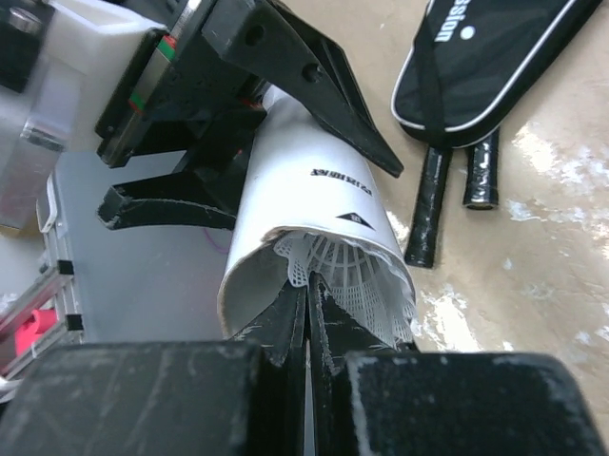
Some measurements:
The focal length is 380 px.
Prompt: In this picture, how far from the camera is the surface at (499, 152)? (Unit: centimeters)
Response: 33.9cm.

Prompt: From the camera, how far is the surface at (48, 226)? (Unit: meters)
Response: 0.742m.

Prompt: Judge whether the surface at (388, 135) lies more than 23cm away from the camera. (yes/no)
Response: Yes.

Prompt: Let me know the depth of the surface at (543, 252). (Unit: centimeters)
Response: 31.1cm.

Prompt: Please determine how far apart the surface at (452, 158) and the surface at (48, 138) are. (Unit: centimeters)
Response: 33.6cm.

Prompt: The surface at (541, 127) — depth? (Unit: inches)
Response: 12.7in.

